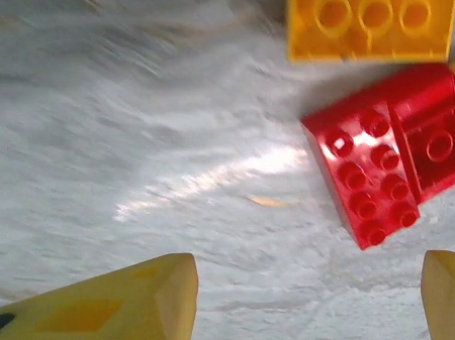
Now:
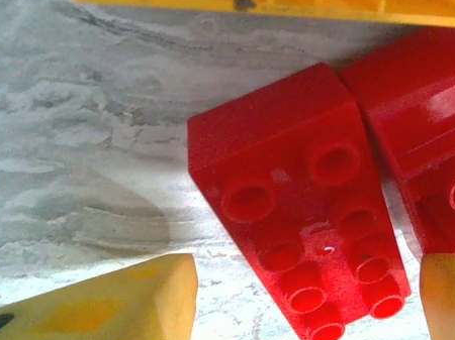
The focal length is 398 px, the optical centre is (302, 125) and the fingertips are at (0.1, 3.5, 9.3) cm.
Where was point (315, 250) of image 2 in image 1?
[371, 179]
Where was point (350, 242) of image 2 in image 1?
[388, 174]
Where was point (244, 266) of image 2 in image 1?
[325, 211]
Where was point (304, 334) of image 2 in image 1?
[365, 236]
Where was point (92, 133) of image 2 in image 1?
[256, 130]
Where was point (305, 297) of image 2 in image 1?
[369, 212]
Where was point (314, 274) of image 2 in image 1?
[373, 197]
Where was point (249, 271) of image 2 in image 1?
[326, 216]
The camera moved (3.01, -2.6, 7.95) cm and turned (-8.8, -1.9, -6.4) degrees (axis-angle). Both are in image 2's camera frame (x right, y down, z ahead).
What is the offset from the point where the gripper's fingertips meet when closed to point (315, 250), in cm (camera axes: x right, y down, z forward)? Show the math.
Match in image 1: (371, 179)
Lens distortion: small
Without the rotation = (371, 179) rotated by (8.8, 1.9, 6.4) degrees = (381, 126)
Shift in y = 126 - 250 = -124 px
Pixels from centre = 126 - 125 = 1 px
Depth = (focal length * move down - pixels from centre * move ahead) / shift = (398 * (-2.6) - 1 * 7.95) / (-124) = (-1034.8 - 7.95) / (-124) = -1042.75 / (-124) = 8.4 cm
Right of the camera = (x - centre x) * depth / focal length = (315 - 302) * 8.4 / 398 = 0.3 cm
Down from the camera = (y - centre y) * depth / focal length = (250 - 125) * 8.4 / 398 = 2.6 cm
From the fingertips = (right, down, depth) - fingertips = (0.3, 2.6, 8.4) - (0.1, 3.5, 9.3) = (0.2, -0.9, -0.9) cm
If I closed now, would that point be between the fingertips? maybe
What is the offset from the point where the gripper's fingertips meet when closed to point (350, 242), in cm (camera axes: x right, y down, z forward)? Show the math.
Match in image 1: (388, 174)
Lens distortion: small
Without the rotation = (388, 174) rotated by (8.8, 1.9, 6.4) degrees = (398, 123)
Shift in y = 123 - 242 = -119 px
Pixels from centre = 123 - 125 = -2 px
Depth = (focal length * move down - pixels from centre * move ahead) / shift = (398 * (-2.6) - (-2) * 7.95) / (-119) = (-1034.8 - (-15.9)) / (-119) = -1018.9 / (-119) = 8.6 cm
Right of the camera = (x - centre x) * depth / focal length = (350 - 302) * 8.6 / 398 = 1.0 cm
Down from the camera = (y - centre y) * depth / focal length = (242 - 125) * 8.6 / 398 = 2.5 cm
From the fingertips = (right, down, depth) - fingertips = (1.0, 2.5, 8.6) - (0.1, 3.5, 9.3) = (0.9, -1.0, -0.7) cm
If I closed now, would that point be between the fingertips? maybe
